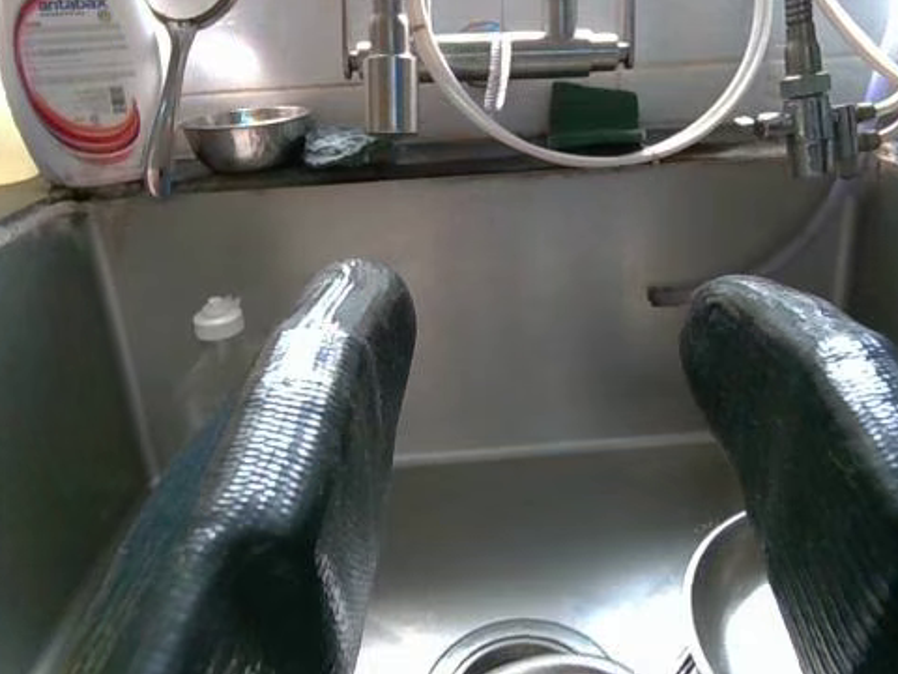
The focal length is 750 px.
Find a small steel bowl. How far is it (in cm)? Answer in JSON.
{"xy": [247, 135], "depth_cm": 47.2}
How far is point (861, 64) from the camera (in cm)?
49.1
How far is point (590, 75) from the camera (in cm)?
53.8
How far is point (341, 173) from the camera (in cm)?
47.9
